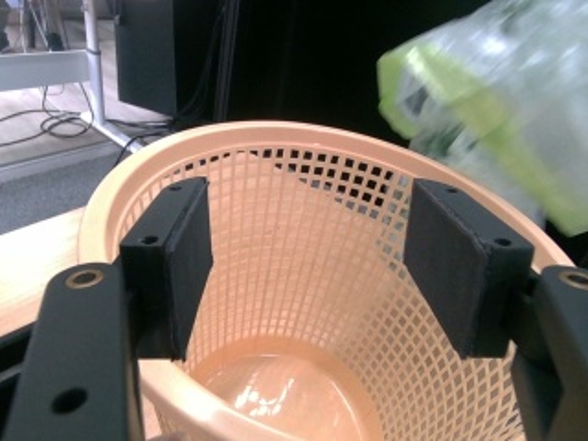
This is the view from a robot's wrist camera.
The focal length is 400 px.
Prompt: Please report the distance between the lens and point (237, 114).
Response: 1.81 m

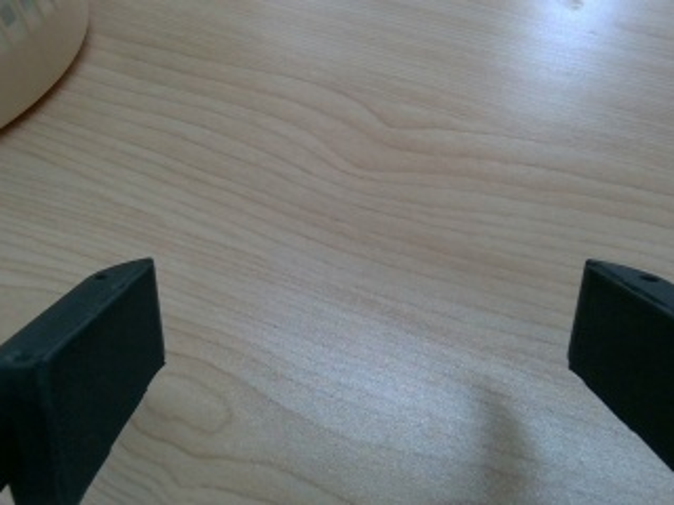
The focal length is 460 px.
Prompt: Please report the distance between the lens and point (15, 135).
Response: 0.18 m

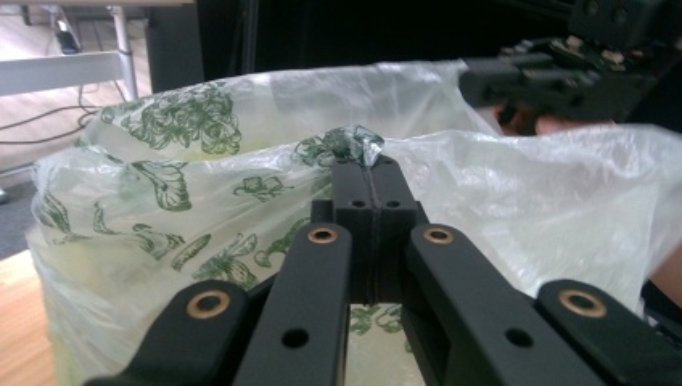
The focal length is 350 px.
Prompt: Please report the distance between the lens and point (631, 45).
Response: 0.20 m

